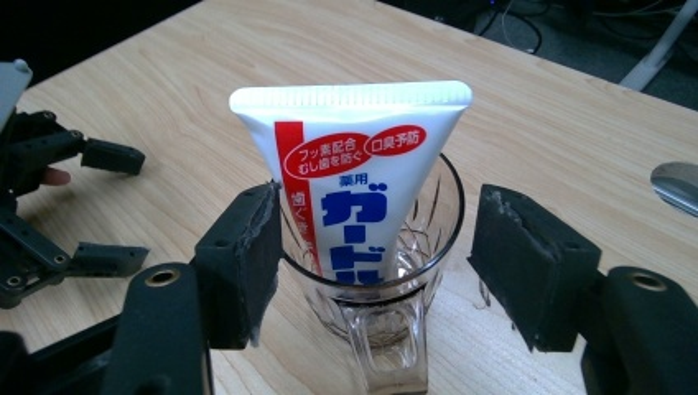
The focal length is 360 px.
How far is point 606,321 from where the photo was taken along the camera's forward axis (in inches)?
2.51

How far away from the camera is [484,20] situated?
4.995ft

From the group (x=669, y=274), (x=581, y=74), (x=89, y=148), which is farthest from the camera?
(x=581, y=74)

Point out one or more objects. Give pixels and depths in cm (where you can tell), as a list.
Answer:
- tube (354, 180): 10.1 cm
- glass (374, 316)

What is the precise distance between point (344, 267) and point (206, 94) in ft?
0.965

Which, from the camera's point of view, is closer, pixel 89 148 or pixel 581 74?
pixel 89 148

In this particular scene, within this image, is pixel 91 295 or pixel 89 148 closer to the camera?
pixel 91 295

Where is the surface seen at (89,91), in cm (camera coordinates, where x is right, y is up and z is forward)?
(-27.0, 11.1, 37.1)

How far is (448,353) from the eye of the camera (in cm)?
19.6

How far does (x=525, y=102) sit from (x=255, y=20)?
318 mm

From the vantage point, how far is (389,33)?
0.387 metres

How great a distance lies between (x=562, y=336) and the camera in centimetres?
7.4

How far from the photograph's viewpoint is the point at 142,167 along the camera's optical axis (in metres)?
0.300

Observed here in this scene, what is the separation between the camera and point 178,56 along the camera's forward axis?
1.295ft

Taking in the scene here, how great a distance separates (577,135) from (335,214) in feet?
0.848

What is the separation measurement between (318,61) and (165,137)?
0.543 ft

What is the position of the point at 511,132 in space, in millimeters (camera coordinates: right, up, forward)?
(131, 52, 288)

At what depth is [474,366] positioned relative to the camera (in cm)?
19.1
